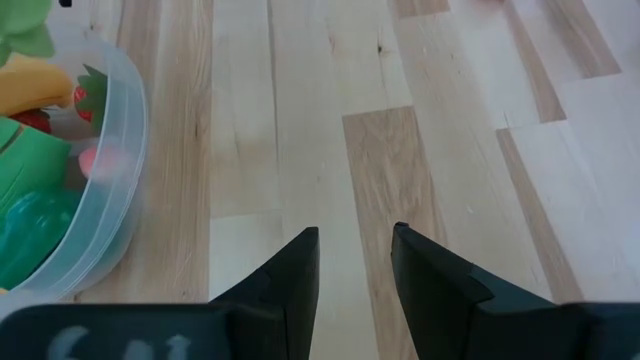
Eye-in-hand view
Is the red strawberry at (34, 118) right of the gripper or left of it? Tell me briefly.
Hmm, left.
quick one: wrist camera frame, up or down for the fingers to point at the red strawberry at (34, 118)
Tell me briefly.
Up from the camera's view.
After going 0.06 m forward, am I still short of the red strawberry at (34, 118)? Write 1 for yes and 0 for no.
1
